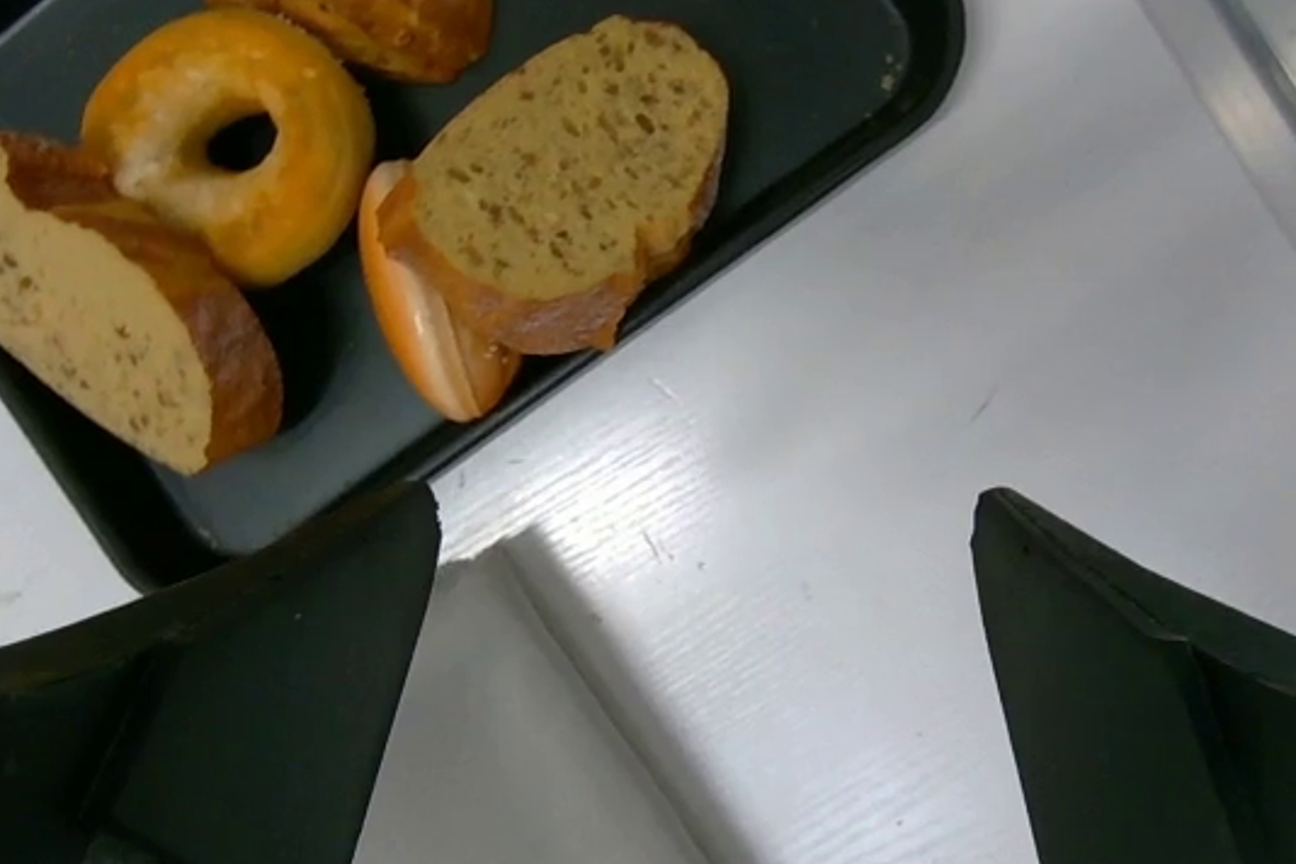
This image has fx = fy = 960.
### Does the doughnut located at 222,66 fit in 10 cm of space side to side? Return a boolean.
True

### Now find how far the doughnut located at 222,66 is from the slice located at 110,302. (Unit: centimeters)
8 cm.

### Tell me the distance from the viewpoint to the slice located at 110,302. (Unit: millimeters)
291 mm.

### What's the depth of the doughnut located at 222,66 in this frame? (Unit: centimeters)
30 cm.

